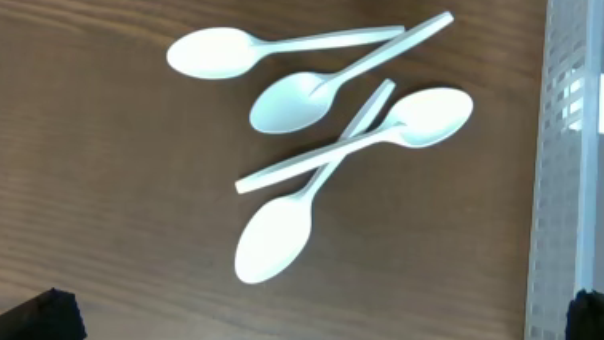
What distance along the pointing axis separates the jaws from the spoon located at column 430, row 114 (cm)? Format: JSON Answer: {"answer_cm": 25.7}
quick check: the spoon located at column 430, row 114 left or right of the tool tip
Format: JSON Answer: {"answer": "right"}
